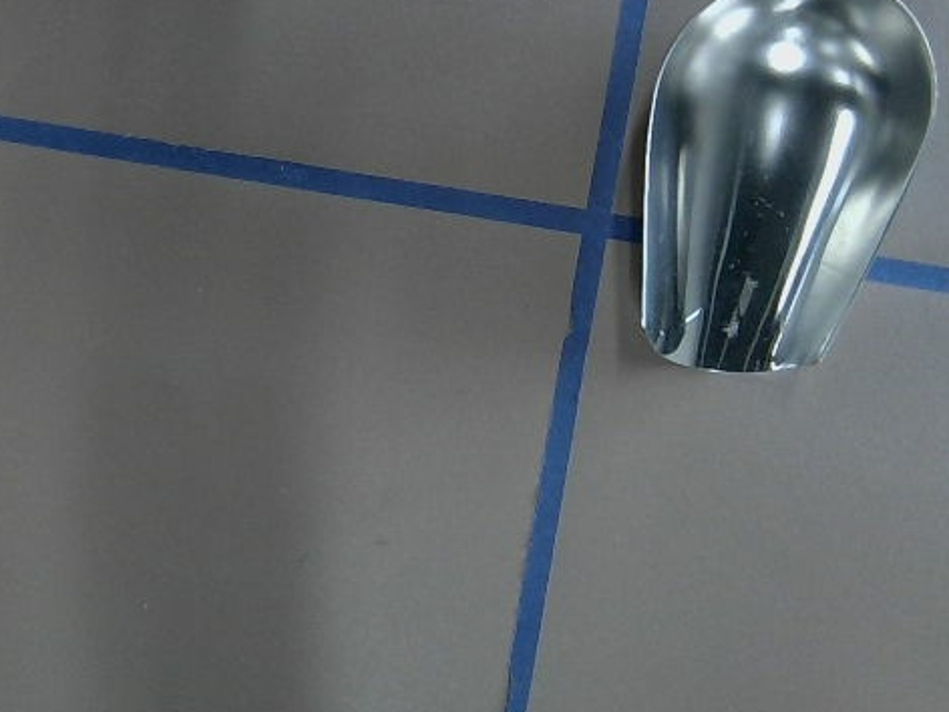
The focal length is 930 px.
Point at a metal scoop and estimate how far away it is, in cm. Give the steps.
Pixel: (795, 99)
Edges: (671, 47), (921, 137)
Apparent span = √((921 − 671)² + (137 − 47)²) = 266 px
Physical span ≈ 9.1 cm
Distance = focal length × physical span ÷ apparent span = 930 × 9.1 ÷ 266 = 31.8 cm
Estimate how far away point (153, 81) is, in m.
0.365
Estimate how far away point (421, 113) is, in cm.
36.3
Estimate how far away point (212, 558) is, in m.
0.367
